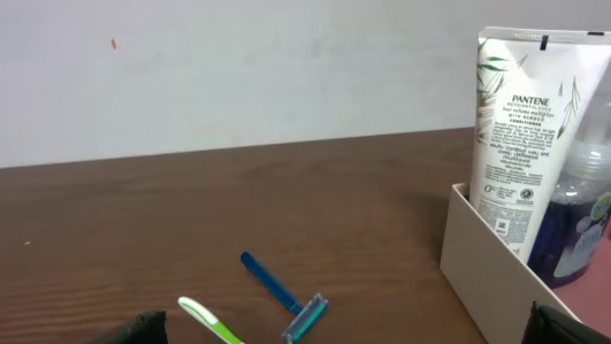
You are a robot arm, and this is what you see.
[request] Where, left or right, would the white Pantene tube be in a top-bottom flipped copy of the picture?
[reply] right
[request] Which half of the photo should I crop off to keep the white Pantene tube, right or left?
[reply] left
